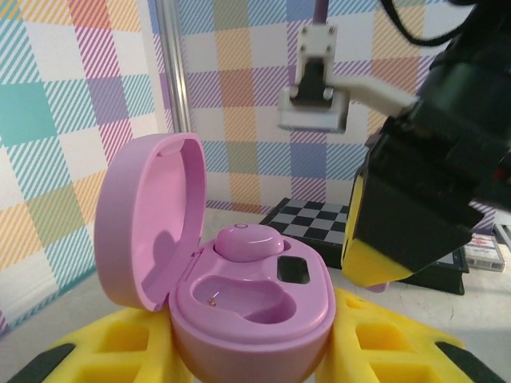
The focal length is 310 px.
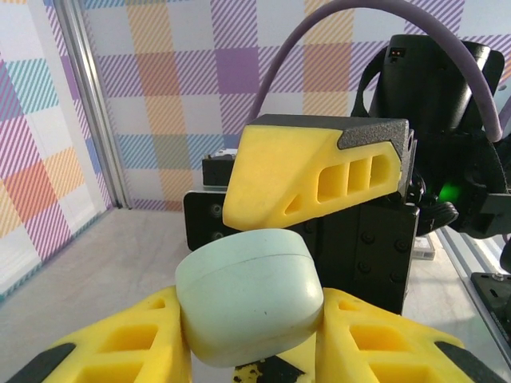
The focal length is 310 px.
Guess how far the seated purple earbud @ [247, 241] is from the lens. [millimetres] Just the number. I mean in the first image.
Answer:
90
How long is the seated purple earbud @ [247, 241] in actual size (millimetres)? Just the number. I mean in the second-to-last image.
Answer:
21
